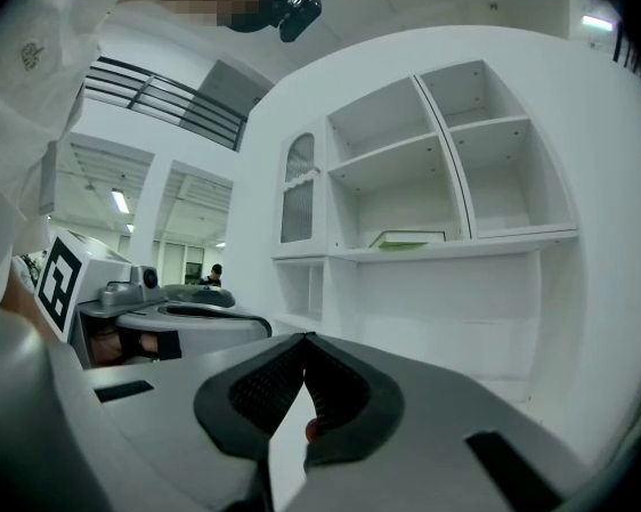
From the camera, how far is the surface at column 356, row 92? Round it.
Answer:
82 centimetres
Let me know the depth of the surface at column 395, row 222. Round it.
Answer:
66 centimetres
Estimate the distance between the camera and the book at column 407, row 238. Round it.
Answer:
40 centimetres
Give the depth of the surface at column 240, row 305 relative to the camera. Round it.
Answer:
144 centimetres
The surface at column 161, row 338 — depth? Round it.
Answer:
8 centimetres
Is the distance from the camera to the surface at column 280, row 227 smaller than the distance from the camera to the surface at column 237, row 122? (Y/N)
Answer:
Y
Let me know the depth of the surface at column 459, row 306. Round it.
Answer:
50 centimetres
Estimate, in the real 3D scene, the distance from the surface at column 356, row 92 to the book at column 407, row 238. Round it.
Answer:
107 centimetres
